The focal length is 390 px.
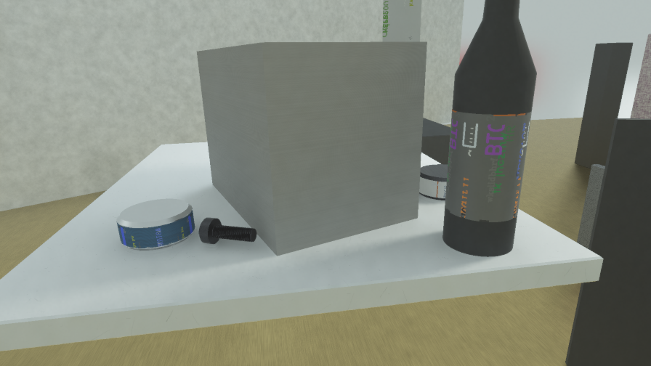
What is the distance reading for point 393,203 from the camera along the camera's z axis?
1.594 feet

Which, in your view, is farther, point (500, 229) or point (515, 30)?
point (500, 229)

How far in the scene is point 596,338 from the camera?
1123 mm

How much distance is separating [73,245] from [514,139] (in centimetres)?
50.3

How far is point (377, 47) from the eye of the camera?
1.366 ft

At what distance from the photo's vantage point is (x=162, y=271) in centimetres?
39.9

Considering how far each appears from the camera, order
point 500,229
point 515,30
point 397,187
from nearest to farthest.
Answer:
point 515,30, point 500,229, point 397,187

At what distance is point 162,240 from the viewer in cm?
44.0

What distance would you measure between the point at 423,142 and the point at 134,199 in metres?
1.96

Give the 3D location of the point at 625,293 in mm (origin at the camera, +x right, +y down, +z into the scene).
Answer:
(825, 303, 1066)

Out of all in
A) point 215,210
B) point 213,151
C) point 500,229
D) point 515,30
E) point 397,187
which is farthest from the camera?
point 213,151

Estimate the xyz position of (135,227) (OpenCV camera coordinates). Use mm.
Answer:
(-211, 50, 431)

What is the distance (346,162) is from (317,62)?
0.11m

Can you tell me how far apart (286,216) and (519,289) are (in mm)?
253

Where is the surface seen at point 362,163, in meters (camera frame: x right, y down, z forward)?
(0.043, -0.022, 0.447)

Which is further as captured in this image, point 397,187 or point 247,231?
point 397,187

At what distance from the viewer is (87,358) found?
49.27 inches

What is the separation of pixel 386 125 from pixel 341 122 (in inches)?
2.42

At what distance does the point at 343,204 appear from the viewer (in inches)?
17.66

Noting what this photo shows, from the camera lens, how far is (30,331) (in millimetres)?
332

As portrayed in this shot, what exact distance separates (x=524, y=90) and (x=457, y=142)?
77 millimetres

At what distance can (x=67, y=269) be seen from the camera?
16.04 inches

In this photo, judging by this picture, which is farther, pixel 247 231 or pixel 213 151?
pixel 213 151
